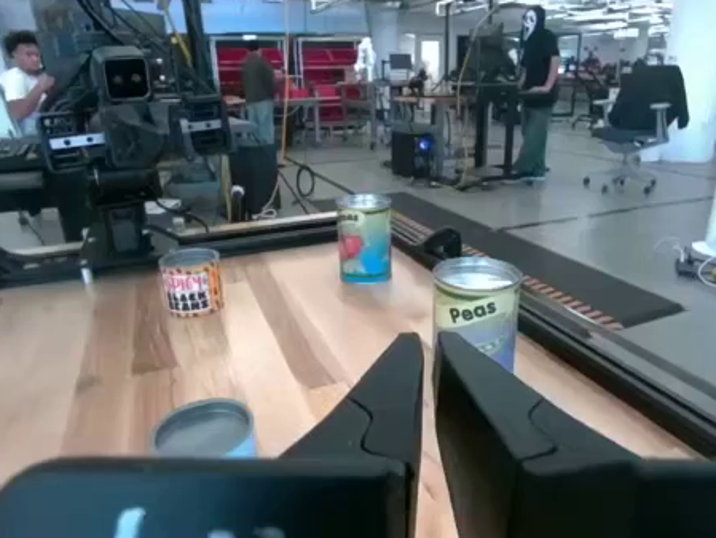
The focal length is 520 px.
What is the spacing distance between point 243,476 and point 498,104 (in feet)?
15.661

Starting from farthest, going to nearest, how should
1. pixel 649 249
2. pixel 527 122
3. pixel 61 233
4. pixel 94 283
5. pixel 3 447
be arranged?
pixel 527 122, pixel 649 249, pixel 61 233, pixel 94 283, pixel 3 447

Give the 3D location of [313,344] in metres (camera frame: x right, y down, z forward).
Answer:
(-0.043, 0.073, 0.508)

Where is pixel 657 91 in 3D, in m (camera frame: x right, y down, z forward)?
(2.506, -1.480, 4.168)

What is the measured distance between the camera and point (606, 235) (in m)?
3.341

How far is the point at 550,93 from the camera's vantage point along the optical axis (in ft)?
13.996

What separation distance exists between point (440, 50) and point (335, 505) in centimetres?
536.2

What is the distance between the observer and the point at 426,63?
4.956 meters

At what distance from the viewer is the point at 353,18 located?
15.827ft

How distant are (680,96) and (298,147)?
3.506 m

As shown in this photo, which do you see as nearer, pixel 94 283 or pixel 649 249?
pixel 94 283

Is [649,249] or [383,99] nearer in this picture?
[649,249]

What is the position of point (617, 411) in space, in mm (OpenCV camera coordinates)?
(201, 110, 388)

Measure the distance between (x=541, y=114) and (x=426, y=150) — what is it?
3.499ft

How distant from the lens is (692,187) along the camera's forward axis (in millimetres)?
4362

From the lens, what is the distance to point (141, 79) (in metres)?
0.548

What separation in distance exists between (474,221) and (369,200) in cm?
320.4

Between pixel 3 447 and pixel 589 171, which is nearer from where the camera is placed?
pixel 3 447

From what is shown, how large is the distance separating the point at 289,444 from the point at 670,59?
17.195 feet

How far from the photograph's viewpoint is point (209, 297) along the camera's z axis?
57.9 cm

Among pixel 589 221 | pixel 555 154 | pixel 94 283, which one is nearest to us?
pixel 94 283

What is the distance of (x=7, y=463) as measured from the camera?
1.199 feet

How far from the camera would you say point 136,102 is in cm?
55.0
